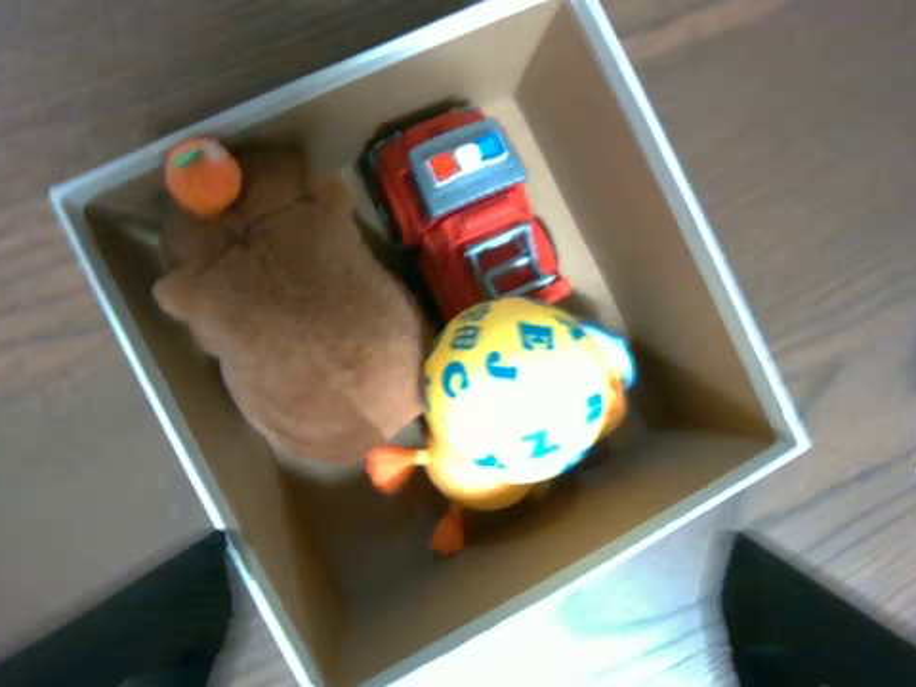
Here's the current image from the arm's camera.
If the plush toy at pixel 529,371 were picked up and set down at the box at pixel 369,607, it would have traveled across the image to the left.
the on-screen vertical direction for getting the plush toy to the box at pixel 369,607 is down
